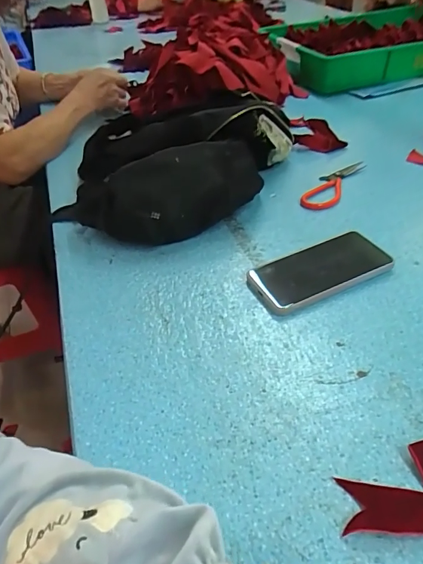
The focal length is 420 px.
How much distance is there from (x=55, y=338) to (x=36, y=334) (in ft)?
0.16

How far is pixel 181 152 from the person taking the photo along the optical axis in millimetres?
566

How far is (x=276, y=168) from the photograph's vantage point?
0.70 meters

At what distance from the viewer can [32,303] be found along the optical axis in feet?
3.35

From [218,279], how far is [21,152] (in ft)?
1.44

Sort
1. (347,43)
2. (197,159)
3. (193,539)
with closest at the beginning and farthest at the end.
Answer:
(193,539)
(197,159)
(347,43)

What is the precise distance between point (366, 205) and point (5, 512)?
0.55 m

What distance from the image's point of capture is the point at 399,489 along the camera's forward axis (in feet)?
1.03

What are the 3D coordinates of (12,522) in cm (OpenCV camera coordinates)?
(-11.7, 14.2, 24.6)

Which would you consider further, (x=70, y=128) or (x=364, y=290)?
(x=70, y=128)

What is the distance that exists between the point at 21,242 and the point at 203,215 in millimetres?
553

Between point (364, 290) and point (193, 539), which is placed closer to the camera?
point (193, 539)

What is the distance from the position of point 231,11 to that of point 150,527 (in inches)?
56.95

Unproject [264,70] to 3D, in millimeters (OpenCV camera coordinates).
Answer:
(109, -433, 852)

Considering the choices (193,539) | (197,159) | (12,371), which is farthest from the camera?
(12,371)

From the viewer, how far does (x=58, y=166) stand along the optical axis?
2.545 feet

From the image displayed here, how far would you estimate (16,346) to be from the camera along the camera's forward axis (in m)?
1.10

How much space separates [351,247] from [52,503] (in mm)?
412

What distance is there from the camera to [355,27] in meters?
1.07

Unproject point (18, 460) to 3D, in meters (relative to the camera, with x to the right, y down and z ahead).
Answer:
(-0.129, 0.120, 0.280)

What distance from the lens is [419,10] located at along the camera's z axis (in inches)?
43.20

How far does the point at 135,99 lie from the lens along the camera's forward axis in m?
0.90

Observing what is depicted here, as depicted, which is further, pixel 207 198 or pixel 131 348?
pixel 207 198
